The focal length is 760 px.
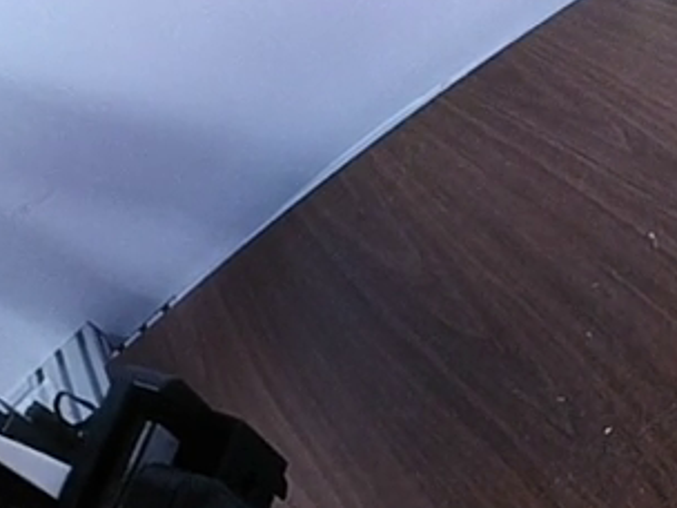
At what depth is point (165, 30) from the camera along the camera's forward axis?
61.5 centimetres

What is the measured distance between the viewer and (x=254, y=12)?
642 mm

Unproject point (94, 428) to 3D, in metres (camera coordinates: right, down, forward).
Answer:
(-0.050, 0.034, 0.146)

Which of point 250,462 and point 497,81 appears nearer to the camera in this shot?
point 250,462

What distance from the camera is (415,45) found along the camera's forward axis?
73.2cm

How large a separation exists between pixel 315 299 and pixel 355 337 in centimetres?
5.9

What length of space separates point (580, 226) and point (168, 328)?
1.211 feet

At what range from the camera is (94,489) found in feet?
0.45

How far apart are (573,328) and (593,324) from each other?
0.55 inches

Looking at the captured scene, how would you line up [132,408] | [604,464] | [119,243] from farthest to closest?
[119,243]
[604,464]
[132,408]

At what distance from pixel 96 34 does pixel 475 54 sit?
1.263ft

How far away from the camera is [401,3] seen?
70.1cm

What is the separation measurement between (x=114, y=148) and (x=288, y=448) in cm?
30.6

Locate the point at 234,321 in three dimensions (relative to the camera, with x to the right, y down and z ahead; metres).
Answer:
(-0.088, 0.056, 0.638)

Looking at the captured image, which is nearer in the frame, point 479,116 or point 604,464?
point 604,464

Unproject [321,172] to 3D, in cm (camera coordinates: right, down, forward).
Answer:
(-1.7, -8.0, 75.3)

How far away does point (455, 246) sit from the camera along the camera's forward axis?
0.57 meters

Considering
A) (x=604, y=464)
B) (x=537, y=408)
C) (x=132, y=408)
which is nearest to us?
(x=132, y=408)

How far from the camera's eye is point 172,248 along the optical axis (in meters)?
0.73

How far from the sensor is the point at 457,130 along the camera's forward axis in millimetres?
658

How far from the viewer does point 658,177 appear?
0.53 metres

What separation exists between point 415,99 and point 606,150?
0.25 metres

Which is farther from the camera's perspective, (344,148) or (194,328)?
(344,148)
